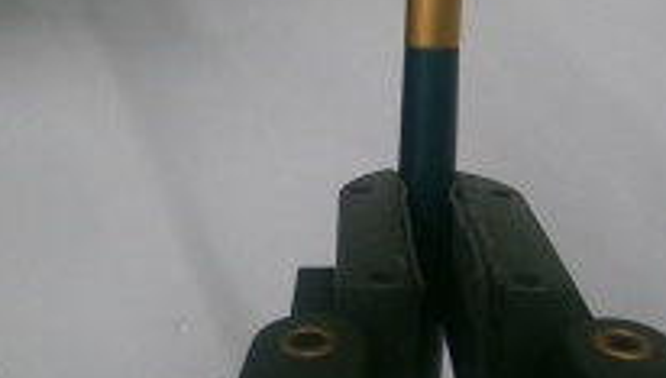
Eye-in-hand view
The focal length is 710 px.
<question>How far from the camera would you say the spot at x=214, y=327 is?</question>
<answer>About 19.3 cm</answer>
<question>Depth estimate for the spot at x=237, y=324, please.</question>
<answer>About 19.2 cm</answer>
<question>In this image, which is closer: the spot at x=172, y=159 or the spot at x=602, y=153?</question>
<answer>The spot at x=602, y=153</answer>
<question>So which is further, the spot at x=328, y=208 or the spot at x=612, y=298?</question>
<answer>The spot at x=328, y=208</answer>
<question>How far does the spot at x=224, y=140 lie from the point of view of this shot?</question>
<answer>About 23.1 cm</answer>
